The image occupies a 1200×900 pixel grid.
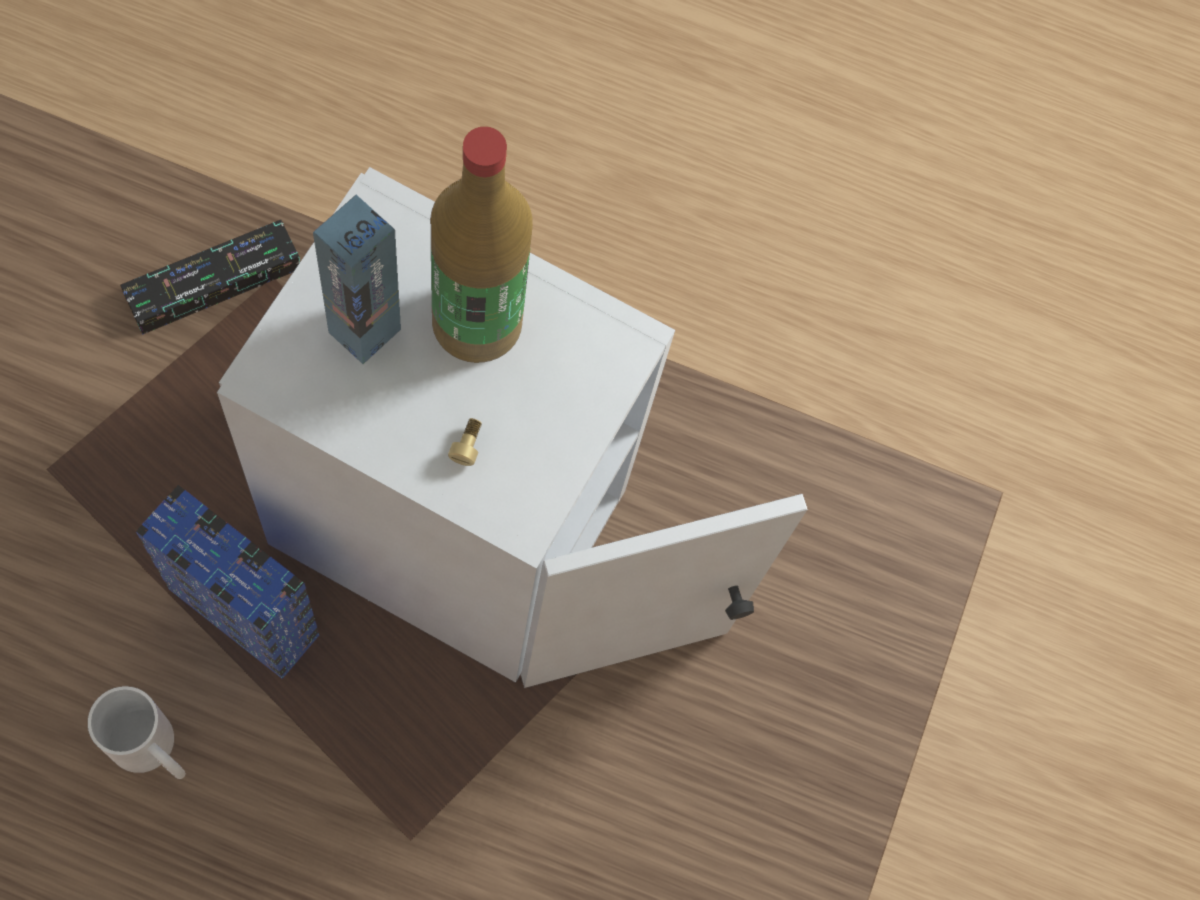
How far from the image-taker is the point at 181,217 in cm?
199.3

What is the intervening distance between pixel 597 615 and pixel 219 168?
1.54m

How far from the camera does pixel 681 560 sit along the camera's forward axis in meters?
1.51

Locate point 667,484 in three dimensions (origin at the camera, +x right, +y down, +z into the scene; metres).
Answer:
(0.073, 0.037, 1.937)

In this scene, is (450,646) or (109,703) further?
(450,646)

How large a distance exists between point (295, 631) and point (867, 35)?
69.89 inches

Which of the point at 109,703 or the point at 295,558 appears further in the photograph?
the point at 295,558

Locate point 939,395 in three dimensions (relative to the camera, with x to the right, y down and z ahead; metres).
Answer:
(0.546, -0.088, 2.867)

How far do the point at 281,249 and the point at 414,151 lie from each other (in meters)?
1.02

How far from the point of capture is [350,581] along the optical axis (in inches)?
72.07

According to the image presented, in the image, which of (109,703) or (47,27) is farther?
(47,27)

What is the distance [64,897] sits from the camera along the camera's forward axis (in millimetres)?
1745

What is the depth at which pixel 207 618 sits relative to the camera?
1.84 metres

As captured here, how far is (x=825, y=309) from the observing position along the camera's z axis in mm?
2900

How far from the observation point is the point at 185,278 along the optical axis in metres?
1.93

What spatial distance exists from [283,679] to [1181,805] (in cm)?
149.9

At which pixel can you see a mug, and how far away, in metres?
(129, 728), 1.800 metres

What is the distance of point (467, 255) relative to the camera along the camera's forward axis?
1.30 m
